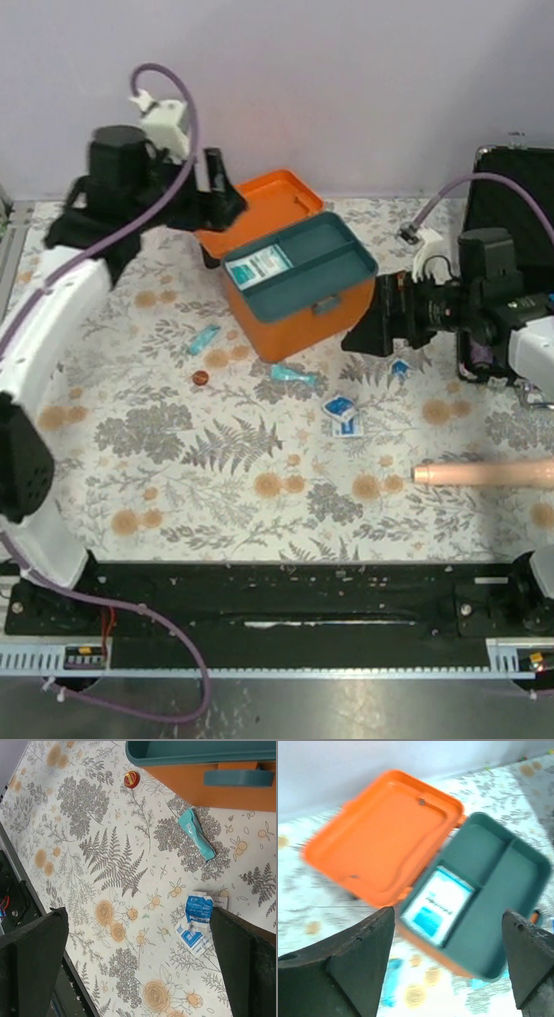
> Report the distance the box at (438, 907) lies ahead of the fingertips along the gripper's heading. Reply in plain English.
Estimated 10.9 centimeters.
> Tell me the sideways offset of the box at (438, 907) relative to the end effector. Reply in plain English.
Just about 1.4 centimeters left.
